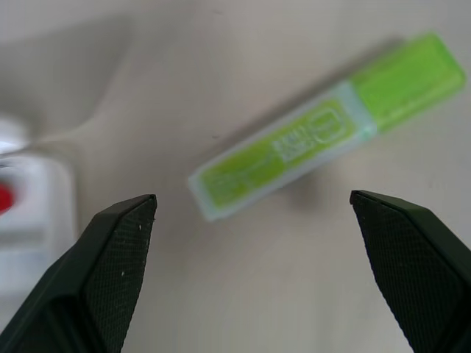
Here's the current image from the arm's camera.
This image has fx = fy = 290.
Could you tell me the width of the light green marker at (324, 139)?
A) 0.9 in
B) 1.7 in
A)
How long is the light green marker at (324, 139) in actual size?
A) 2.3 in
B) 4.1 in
B)
